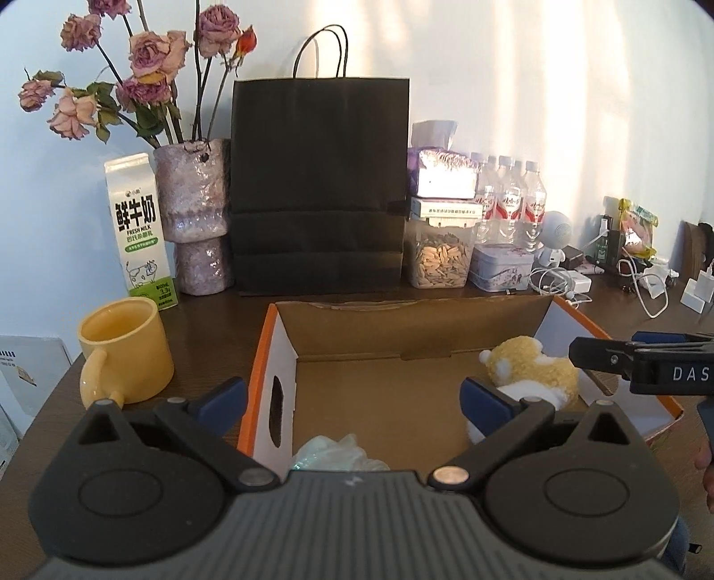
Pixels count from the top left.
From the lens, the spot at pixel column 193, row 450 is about 6.5 centimetres away.
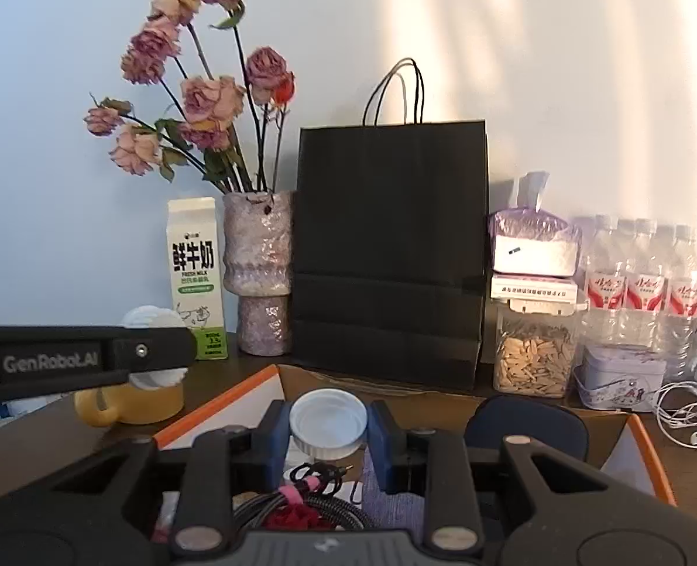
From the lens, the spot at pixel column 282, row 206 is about 58.9 centimetres away.
